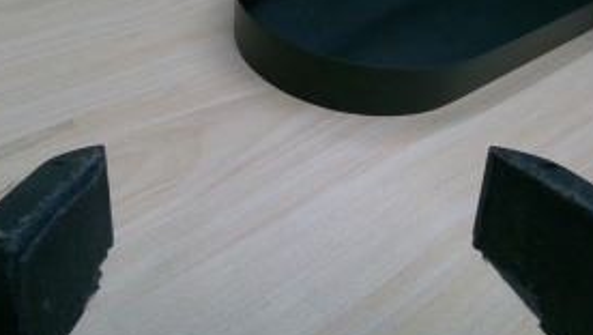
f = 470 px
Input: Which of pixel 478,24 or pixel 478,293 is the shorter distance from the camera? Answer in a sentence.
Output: Pixel 478,293 is nearer the lens.
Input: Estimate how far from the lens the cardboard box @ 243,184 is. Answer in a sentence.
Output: I don't see a cardboard box.
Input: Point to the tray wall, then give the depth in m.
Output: 398,86, 0.230 m
